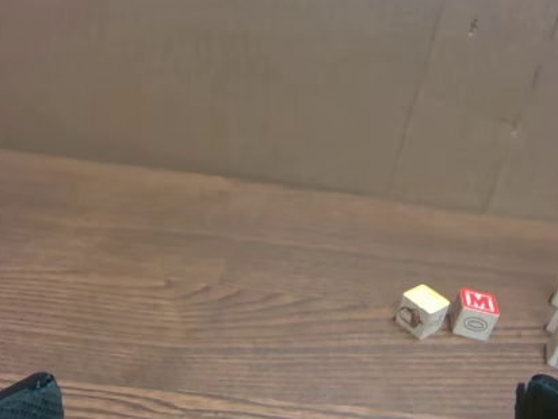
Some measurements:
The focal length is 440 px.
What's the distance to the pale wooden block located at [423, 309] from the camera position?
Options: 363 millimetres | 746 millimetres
363 millimetres

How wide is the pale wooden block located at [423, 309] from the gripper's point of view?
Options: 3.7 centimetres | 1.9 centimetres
3.7 centimetres

